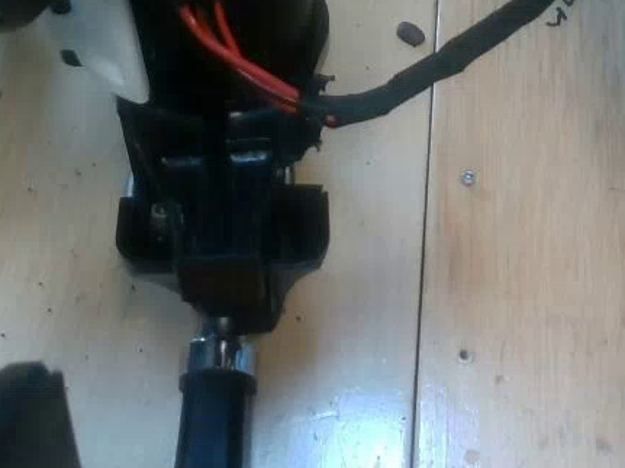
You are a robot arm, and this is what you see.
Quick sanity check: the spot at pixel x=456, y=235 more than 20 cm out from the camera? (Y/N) Y
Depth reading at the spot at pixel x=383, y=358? approximately 31.7 cm
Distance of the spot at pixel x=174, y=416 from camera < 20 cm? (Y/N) N
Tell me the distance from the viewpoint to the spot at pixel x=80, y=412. approximately 31.4 cm
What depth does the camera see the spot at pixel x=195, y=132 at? approximately 23.4 cm
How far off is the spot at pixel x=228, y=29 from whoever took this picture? approximately 21.1 cm
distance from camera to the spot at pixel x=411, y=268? approximately 33.0 cm
